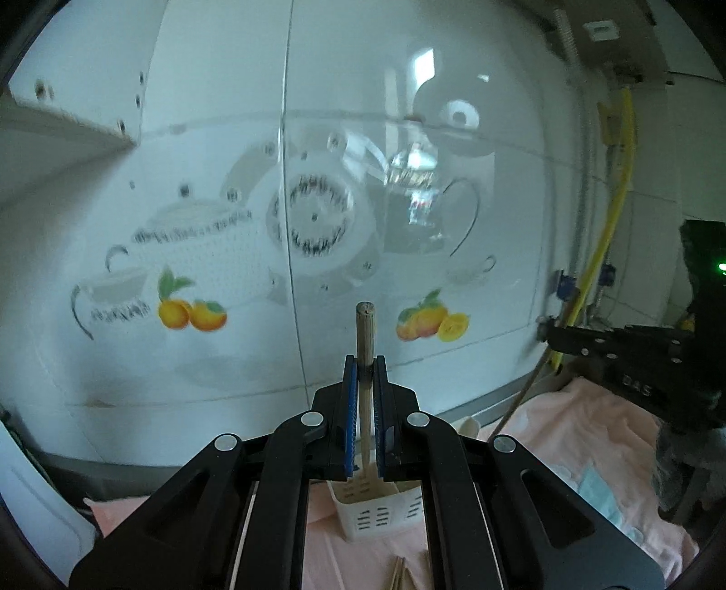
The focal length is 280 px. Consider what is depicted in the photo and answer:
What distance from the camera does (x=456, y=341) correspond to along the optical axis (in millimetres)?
324

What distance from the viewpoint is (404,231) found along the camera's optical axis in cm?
25.2

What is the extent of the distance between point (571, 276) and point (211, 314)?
0.454 m

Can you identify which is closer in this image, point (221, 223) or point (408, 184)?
point (221, 223)

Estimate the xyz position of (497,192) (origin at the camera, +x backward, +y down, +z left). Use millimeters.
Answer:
(-274, -114, -148)

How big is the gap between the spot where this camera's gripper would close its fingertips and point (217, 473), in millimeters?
88

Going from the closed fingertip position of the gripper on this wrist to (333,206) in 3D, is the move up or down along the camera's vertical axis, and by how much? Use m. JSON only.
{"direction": "up", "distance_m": 0.107}

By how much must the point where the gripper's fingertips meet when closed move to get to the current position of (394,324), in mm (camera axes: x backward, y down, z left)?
(-152, -4, -30)

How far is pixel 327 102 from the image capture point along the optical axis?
0.188 meters

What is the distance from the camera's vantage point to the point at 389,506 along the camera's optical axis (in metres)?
0.232

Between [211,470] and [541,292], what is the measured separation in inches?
17.23

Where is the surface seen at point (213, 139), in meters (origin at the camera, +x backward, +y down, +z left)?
(-0.168, -0.119, 0.117)

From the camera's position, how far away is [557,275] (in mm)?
368

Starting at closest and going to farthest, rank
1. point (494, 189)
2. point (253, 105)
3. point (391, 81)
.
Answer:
point (253, 105) < point (391, 81) < point (494, 189)

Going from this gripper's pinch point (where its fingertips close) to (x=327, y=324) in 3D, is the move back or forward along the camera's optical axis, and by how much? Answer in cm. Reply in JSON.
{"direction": "forward", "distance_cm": 12.6}

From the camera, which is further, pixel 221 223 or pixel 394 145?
pixel 394 145

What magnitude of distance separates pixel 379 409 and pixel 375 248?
179 mm

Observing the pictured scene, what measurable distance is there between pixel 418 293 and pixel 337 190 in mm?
129

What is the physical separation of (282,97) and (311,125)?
35 mm

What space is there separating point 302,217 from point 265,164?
0.054m

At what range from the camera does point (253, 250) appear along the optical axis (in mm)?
210

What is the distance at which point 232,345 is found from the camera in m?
0.229

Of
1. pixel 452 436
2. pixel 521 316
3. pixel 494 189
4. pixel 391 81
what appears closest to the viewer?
pixel 452 436

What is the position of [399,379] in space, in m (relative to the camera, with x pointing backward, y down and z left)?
(-0.312, 0.099, -0.039)

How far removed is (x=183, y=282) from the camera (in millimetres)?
196

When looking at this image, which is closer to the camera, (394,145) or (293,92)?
(293,92)

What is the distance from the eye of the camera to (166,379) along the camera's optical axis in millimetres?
213
